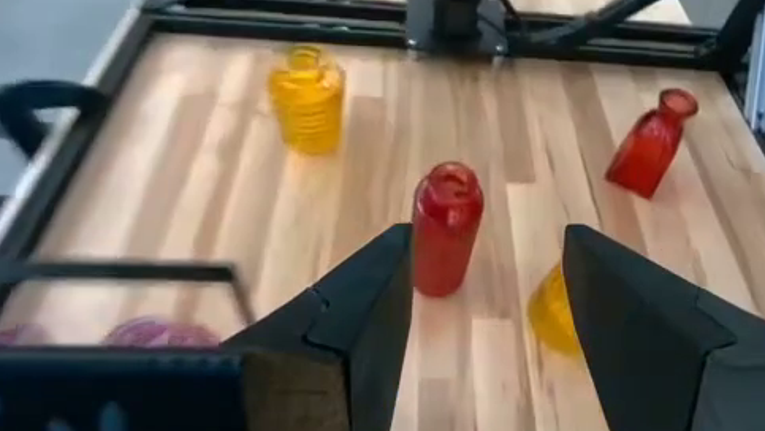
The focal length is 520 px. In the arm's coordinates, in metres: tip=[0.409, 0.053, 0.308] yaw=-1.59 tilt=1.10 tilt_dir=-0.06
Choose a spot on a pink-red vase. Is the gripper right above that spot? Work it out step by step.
Pink-red vase: at (447, 228)
Where the gripper would land: below the image
Offset right in the image ≈ 0.003 m
Offset up in the image ≈ 0.146 m
Image right, in the arm's axes = (cos(yaw), sin(yaw)) = (cos(-1.59), sin(-1.59)) = (-0.019, -1.000)
Image up, in the arm's axes = (-sin(yaw), cos(yaw)) = (1.000, -0.019)
Move = offset right * image right + offset up * image up = 0.003 * (-0.019, -1.000) + 0.146 * (1.000, -0.019) = (0.146, -0.006) m
Goal = tip + move = (0.409, 0.053) + (0.146, -0.006) = (0.555, 0.047) m
Distance to move = sqrt(0.146^2 + (-0.006)^2) = 0.146 m
Lined up (within 0.02 m)? 0.146 >= 0.02, so no
